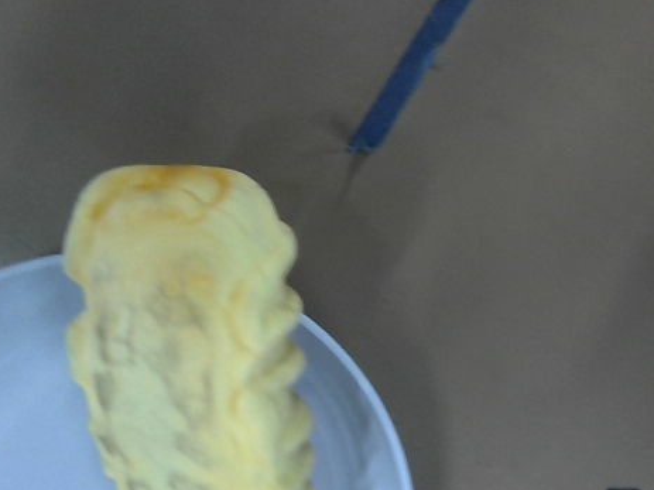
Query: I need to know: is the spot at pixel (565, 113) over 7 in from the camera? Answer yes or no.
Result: Yes
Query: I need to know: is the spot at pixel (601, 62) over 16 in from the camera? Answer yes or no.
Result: No
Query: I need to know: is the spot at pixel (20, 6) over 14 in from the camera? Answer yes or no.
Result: No
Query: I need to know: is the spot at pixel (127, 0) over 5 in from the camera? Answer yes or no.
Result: Yes
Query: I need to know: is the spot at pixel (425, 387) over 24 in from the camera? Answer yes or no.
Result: No
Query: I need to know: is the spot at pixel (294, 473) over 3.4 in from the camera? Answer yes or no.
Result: Yes
